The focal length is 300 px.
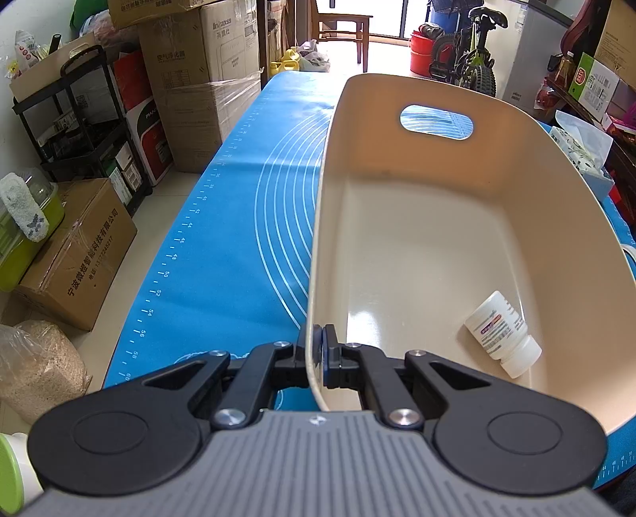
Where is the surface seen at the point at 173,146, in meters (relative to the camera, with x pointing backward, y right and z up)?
(-0.937, -0.539, 0.417)

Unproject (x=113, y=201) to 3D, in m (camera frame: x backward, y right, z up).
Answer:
(-0.704, -0.607, 0.171)

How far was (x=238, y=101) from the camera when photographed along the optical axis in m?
0.899

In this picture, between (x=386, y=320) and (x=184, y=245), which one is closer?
(x=386, y=320)

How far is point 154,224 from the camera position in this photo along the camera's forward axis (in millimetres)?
876

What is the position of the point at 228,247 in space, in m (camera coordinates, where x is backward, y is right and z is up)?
(-0.257, -0.082, 0.011)

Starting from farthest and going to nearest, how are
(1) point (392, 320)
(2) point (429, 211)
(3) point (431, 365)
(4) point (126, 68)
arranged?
(4) point (126, 68), (2) point (429, 211), (1) point (392, 320), (3) point (431, 365)

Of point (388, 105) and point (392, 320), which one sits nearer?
point (392, 320)

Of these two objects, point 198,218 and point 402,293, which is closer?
point 402,293

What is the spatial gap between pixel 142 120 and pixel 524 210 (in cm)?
106.7

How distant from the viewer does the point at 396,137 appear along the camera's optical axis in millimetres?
280

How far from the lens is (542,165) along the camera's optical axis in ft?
0.679

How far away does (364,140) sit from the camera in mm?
283

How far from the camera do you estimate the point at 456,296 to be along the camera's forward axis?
22.9cm

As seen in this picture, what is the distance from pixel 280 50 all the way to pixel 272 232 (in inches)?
61.44

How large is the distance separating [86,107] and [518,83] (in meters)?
1.834

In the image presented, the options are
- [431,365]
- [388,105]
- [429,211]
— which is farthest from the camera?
[429,211]

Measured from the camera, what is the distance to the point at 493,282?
23.6 cm

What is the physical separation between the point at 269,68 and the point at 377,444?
143.4cm

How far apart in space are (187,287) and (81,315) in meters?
0.652

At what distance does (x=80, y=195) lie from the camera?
63.7 centimetres

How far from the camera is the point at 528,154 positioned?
22.6cm

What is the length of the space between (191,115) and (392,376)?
998 mm
